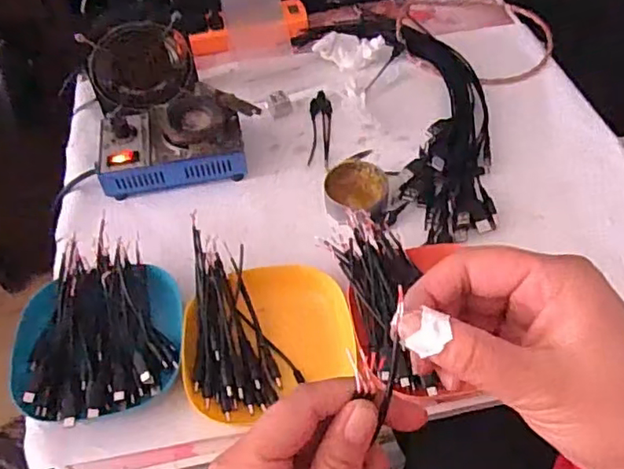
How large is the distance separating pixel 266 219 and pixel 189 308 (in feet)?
0.445

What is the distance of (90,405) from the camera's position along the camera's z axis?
0.462 meters

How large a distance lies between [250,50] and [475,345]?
61.2cm

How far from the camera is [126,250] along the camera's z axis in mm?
539

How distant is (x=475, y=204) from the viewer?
574 millimetres

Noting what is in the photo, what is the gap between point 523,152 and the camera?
635 mm

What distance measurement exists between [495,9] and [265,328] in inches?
22.33

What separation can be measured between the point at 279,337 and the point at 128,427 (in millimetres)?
139

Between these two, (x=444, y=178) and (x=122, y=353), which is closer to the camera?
(x=122, y=353)

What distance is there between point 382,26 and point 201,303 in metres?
0.476

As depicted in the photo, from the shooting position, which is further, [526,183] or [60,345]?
[526,183]

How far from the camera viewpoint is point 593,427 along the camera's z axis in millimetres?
219

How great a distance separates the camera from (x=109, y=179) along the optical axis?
60.9 cm

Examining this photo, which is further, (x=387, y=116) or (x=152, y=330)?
(x=387, y=116)

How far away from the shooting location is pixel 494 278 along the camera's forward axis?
247mm

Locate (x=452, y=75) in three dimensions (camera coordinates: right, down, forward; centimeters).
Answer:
(16.9, -19.2, 71.2)

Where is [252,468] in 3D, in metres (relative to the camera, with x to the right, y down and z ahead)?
(-0.023, 0.092, 0.234)

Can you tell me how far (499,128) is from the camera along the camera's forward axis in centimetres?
65.4

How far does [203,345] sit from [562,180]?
39.5cm

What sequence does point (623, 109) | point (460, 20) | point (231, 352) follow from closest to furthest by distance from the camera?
point (231, 352)
point (460, 20)
point (623, 109)

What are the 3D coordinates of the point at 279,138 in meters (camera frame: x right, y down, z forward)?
(-0.037, -0.110, 0.676)

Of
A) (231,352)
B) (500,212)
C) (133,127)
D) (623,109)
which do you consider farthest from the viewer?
(623,109)

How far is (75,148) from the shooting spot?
694mm
